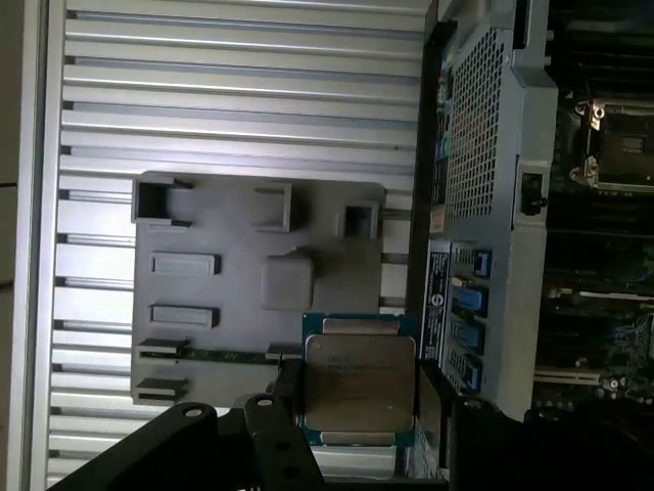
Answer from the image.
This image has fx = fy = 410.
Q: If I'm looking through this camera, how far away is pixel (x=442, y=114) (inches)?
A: Around 12.7 inches.
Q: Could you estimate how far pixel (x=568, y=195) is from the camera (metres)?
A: Around 0.339 metres.
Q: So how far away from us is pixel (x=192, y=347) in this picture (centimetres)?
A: Around 36.0 centimetres.
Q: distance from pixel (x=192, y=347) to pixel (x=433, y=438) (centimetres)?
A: Around 28.1 centimetres.
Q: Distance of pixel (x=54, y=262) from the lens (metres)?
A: Around 0.365 metres.
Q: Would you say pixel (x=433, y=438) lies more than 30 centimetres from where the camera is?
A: No.
